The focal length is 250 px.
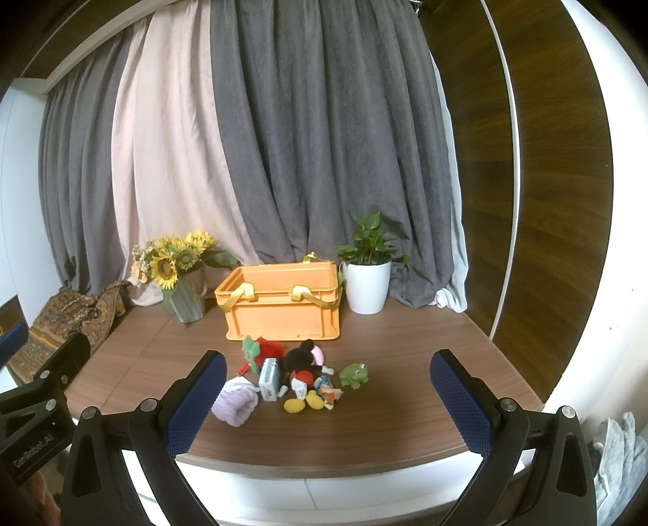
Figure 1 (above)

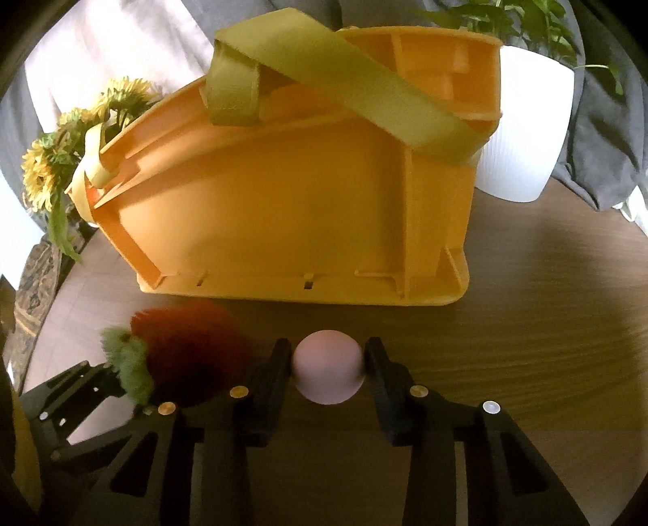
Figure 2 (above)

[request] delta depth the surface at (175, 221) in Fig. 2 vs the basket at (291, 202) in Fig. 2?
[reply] 2.3 centimetres.
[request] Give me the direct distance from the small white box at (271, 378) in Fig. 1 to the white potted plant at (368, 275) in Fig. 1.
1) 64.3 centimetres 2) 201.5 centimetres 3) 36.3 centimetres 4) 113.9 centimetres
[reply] 3) 36.3 centimetres
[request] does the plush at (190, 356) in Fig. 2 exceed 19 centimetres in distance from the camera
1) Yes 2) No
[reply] 2) No
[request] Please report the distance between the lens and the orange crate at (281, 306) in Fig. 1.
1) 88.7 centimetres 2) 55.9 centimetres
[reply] 2) 55.9 centimetres
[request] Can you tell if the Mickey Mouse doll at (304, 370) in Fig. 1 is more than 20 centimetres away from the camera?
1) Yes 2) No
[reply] 1) Yes
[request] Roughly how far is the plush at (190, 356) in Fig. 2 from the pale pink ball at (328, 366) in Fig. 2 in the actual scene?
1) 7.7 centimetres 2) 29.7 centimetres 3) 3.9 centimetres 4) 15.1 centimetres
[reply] 1) 7.7 centimetres
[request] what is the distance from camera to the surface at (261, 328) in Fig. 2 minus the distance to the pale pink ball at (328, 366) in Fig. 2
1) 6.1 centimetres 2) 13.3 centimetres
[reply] 1) 6.1 centimetres
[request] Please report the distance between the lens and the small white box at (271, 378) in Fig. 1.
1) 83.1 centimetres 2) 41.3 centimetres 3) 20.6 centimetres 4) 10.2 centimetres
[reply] 2) 41.3 centimetres
